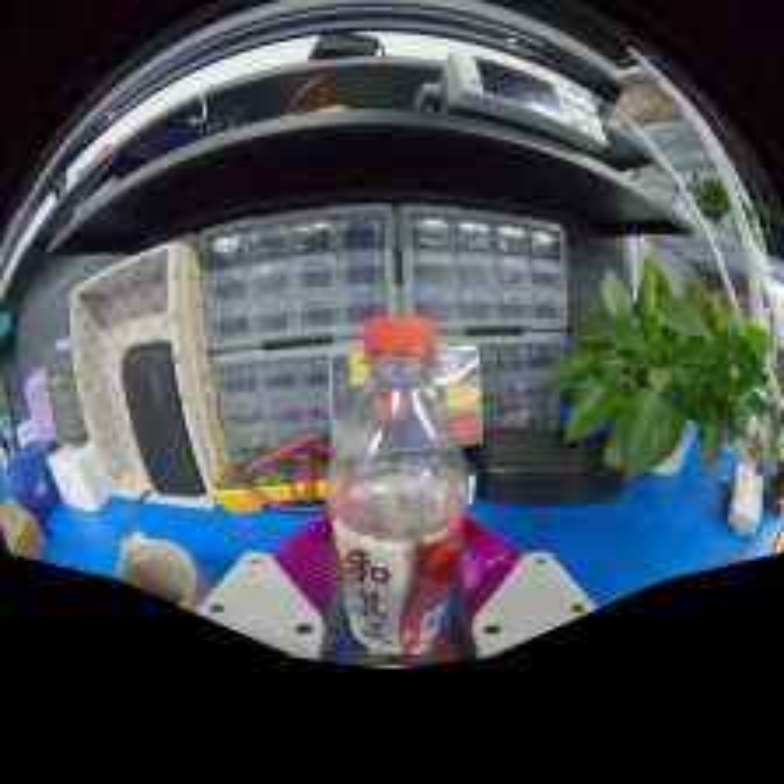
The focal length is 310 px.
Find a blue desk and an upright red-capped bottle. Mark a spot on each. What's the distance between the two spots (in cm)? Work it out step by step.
Blue desk: pixel (614, 533), depth ≈ 25.3 cm
Upright red-capped bottle: pixel (397, 491), depth ≈ 9.3 cm
Gap across the image ≈ 28.9 cm
Depth gap = 25.3 − 9.3 = 16.0 cm
Straight-line distance = √(gap across the image² + depth gap²) = √(28.9² + 16.0²) = 33.0 cm
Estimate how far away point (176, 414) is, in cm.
30.4
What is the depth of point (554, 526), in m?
0.293
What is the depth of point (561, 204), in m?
0.444
